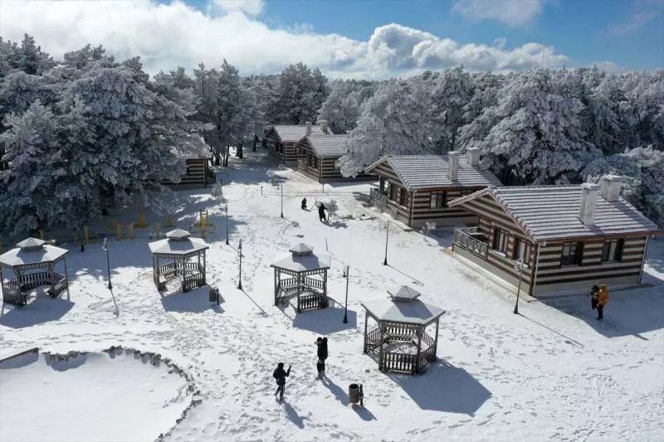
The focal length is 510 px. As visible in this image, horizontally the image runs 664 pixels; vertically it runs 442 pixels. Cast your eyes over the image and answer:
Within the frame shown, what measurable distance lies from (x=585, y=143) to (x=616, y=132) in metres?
7.18

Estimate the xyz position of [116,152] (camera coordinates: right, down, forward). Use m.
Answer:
(-12.49, -3.99, 29.81)

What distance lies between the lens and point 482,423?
44.2ft

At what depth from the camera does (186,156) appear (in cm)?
4150

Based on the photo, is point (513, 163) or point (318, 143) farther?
point (318, 143)

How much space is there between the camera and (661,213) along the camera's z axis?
30.0 m

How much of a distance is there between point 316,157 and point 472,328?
1225 inches

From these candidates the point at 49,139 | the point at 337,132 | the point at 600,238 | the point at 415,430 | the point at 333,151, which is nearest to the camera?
the point at 415,430

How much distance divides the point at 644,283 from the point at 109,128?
2943cm

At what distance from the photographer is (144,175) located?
102 ft

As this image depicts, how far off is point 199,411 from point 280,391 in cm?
220

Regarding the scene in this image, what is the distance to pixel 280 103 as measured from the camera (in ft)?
248

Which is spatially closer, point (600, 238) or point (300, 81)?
point (600, 238)

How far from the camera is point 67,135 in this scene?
29.1 m

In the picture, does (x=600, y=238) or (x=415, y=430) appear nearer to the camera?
(x=415, y=430)

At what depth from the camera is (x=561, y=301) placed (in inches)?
861

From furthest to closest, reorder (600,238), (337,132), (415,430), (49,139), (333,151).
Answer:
1. (337,132)
2. (333,151)
3. (49,139)
4. (600,238)
5. (415,430)

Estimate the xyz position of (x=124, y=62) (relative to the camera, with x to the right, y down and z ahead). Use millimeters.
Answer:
(-13692, -10482, 34000)

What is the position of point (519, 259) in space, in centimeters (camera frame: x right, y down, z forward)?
(811, 168, 2219)

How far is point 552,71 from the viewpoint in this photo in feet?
154

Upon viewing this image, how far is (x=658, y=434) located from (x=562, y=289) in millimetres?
9615

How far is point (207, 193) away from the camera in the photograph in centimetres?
4228

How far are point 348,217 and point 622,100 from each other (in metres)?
28.9
